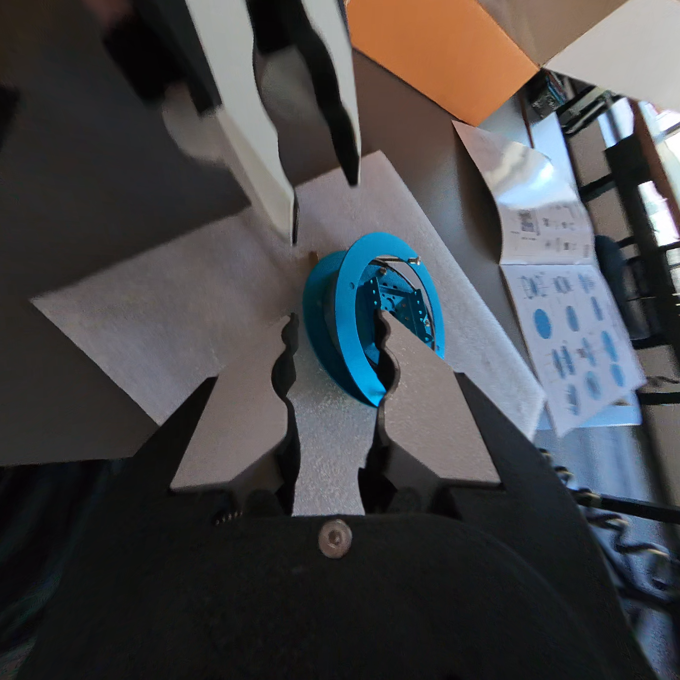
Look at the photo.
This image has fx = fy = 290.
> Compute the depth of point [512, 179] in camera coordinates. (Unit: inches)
Roughly 15.2 in from the viewpoint.
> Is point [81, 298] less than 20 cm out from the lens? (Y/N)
Y.
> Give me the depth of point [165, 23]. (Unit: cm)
Roughly 8.8 cm from the viewpoint.
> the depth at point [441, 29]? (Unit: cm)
About 28.4 cm.
